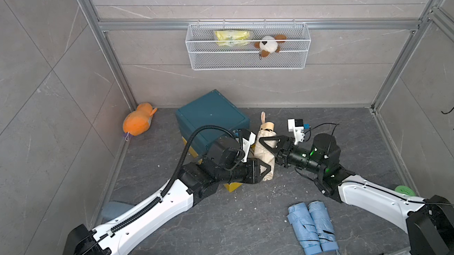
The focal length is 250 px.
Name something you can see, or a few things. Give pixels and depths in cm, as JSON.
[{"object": "yellow packet in basket", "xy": [231, 39], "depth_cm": 85.3}, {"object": "brown white plush dog", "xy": [267, 45], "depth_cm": 87.0}, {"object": "orange plush toy", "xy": [136, 123], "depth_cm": 107.6}]
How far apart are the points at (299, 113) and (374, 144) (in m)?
0.351
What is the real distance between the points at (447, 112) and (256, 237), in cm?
75.4
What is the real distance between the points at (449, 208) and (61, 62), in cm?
103.9
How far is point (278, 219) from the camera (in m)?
0.884
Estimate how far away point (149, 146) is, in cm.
108.9
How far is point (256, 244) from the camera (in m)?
0.834
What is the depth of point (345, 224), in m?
0.876
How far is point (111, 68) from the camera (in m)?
1.061
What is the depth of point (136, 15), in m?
0.925
